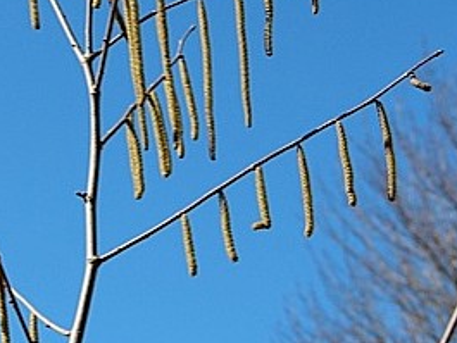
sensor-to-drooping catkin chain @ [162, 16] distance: 87.9 cm
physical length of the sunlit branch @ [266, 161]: 16.9 cm
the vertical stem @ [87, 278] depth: 88.1 cm
